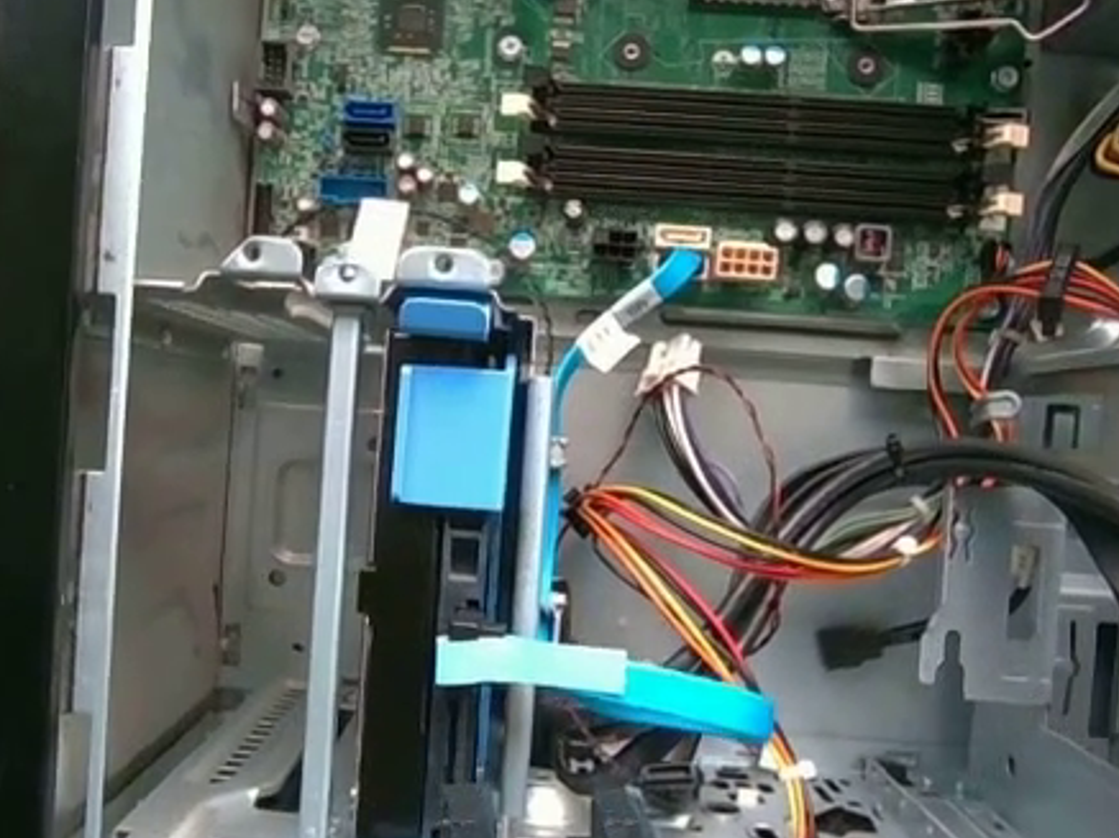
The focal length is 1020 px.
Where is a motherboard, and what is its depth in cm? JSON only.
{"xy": [569, 34], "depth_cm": 32.3}
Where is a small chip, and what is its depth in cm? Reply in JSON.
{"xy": [410, 6], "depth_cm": 32.4}
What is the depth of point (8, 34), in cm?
17.4
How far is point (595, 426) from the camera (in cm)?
33.8
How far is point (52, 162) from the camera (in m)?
0.174
